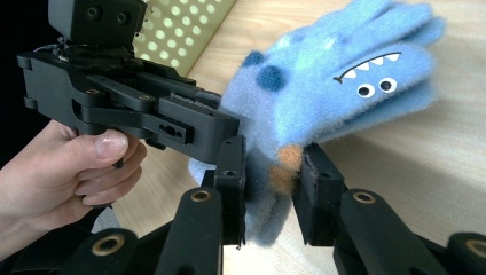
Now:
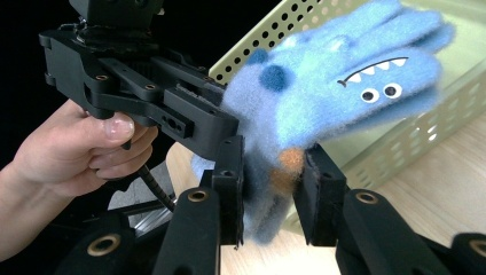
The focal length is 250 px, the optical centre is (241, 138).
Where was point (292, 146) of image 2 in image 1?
moved
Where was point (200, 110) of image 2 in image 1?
moved
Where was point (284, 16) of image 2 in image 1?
out of view
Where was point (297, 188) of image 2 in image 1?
on the gripper
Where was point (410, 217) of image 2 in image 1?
[211, 61]
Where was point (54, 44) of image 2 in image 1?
moved
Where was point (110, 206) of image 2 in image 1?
hidden
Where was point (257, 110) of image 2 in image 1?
moved
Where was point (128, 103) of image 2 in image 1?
moved
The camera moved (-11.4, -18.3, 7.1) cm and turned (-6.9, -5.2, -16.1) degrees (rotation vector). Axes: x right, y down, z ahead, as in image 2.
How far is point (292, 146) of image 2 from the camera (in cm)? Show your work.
Match in image 1: it moved, so can't triangulate
Depth by eye ≈ 8.8 cm
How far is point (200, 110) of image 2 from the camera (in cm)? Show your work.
Match in image 1: it moved, so can't triangulate
Depth by eye ≈ 11.1 cm
